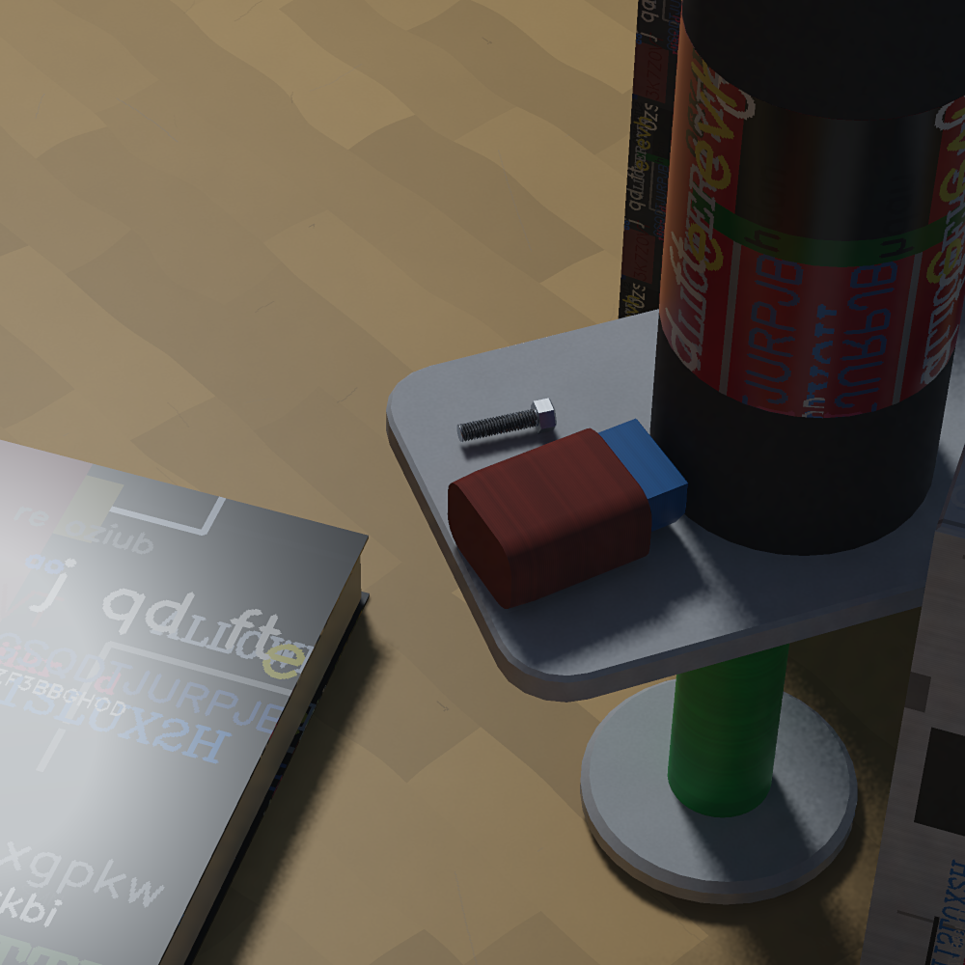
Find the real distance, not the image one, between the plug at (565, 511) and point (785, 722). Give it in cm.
15
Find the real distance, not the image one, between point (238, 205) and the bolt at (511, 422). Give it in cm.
25
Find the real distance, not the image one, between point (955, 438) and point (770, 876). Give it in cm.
12
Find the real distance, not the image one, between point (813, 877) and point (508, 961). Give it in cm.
7
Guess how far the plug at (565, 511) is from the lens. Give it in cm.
63
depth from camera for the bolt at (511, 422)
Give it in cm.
67
